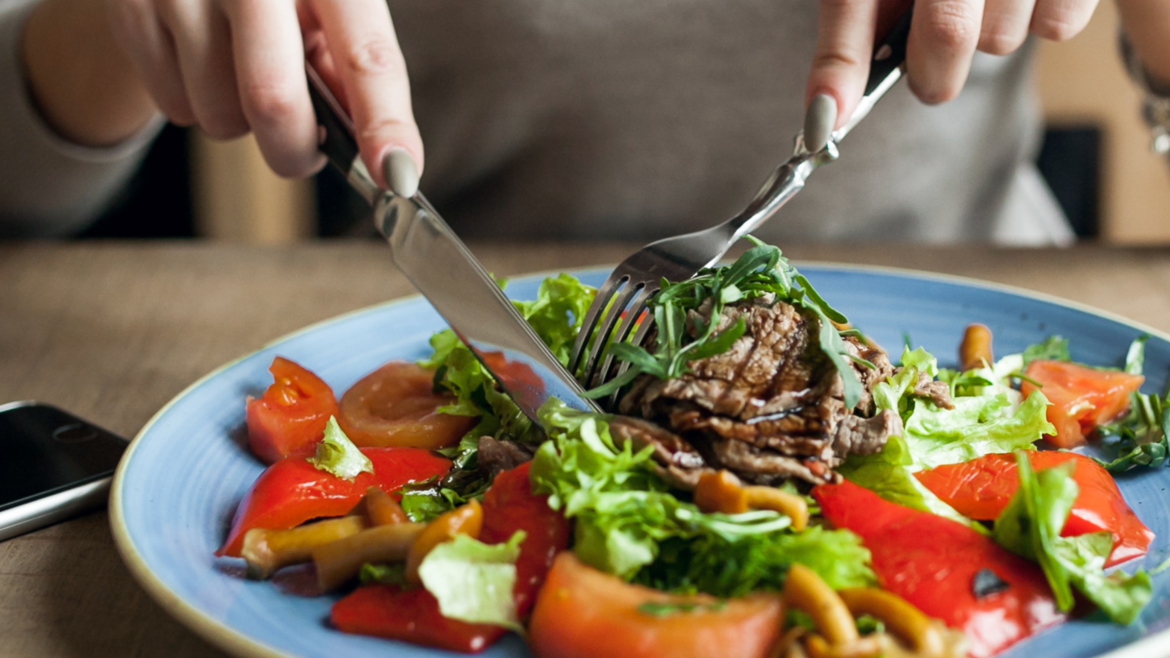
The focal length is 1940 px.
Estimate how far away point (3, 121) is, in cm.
64.6
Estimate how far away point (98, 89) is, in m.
0.622
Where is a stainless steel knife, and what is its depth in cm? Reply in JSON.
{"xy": [448, 268], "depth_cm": 45.0}
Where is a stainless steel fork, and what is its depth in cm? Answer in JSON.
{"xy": [714, 242], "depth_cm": 48.0}
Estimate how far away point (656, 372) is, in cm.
44.7
